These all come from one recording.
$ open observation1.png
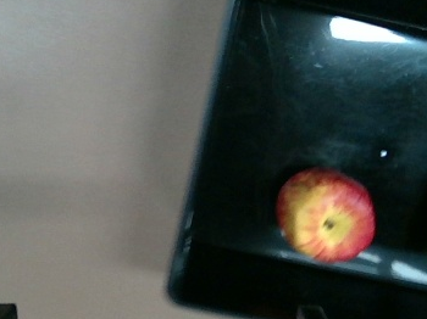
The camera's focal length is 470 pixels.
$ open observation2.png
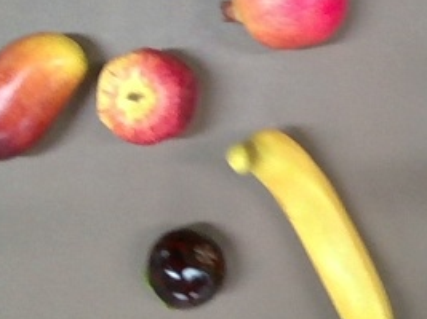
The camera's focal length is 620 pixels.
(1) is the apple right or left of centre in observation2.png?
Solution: Left
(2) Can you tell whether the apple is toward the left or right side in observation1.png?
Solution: Right
